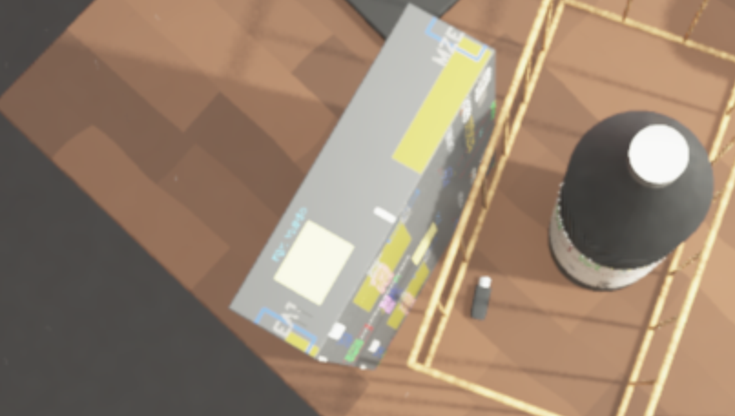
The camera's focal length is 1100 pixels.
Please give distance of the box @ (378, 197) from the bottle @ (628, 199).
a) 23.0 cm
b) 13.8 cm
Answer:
b) 13.8 cm
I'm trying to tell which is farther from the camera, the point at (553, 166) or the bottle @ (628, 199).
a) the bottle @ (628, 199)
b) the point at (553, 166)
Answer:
b) the point at (553, 166)
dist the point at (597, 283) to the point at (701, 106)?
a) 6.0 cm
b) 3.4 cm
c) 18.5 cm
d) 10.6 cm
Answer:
c) 18.5 cm
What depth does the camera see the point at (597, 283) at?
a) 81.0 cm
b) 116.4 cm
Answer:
a) 81.0 cm
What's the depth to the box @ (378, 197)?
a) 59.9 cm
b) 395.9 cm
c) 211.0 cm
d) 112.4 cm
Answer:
a) 59.9 cm
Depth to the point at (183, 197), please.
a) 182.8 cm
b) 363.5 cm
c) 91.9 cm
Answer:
c) 91.9 cm
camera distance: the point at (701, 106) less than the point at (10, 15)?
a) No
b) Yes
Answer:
b) Yes
